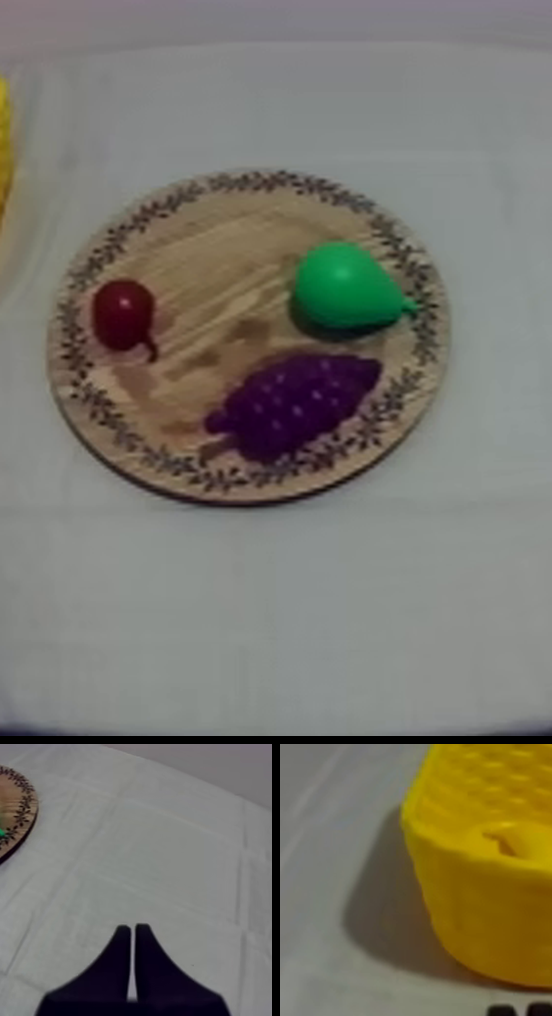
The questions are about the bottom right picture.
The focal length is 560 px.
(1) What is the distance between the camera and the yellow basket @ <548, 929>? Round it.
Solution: about 33 centimetres
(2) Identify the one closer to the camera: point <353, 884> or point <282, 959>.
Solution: point <282, 959>
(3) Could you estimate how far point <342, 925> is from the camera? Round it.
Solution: about 43 centimetres
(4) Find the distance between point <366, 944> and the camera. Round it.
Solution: about 41 centimetres
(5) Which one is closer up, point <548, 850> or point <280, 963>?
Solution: point <280, 963>
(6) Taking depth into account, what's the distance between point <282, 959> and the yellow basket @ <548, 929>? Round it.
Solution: about 19 centimetres
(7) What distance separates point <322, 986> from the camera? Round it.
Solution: about 38 centimetres
